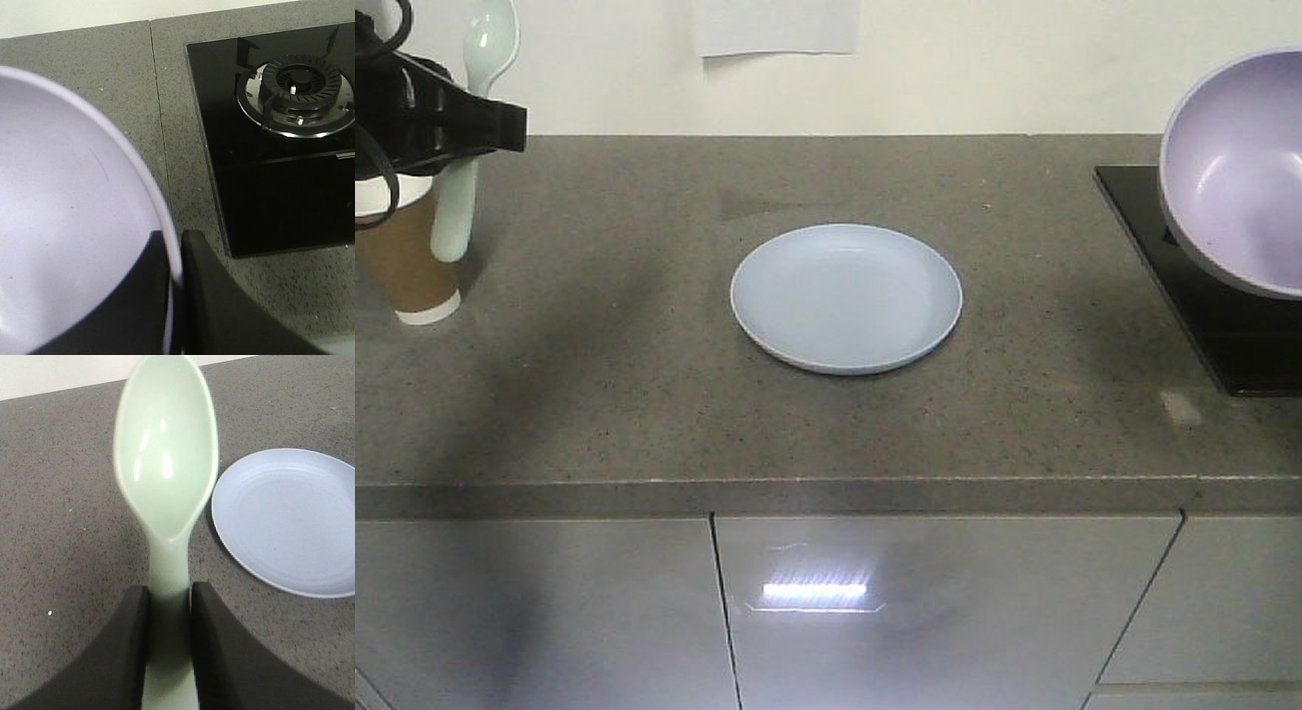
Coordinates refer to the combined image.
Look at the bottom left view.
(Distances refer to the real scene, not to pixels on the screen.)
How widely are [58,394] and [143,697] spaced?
621 mm

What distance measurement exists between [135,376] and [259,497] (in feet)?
1.27

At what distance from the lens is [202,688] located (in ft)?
0.33

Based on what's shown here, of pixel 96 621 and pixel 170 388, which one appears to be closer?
pixel 170 388

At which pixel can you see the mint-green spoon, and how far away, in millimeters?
(165, 466), 116 millimeters

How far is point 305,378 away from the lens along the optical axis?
66.2cm

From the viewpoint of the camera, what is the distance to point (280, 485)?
0.50 meters

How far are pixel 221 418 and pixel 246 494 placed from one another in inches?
6.78

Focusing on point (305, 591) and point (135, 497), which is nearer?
point (135, 497)

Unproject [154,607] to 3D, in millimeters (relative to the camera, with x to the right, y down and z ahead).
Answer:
(-7, 22, 110)

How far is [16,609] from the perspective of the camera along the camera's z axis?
399 mm

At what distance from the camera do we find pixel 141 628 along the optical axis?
0.09 meters

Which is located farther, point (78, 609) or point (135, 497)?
point (78, 609)

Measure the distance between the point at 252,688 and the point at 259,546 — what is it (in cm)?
38.3

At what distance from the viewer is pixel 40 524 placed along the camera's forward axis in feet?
1.52

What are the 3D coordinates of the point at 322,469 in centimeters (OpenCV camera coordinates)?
(19.7, -8.6, 50.3)

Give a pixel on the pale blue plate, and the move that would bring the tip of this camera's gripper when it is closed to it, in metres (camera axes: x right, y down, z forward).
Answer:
[305,521], offset (0.163, -0.038, 0.343)

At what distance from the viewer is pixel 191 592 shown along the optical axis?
4.34 inches

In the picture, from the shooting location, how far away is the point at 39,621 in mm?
392
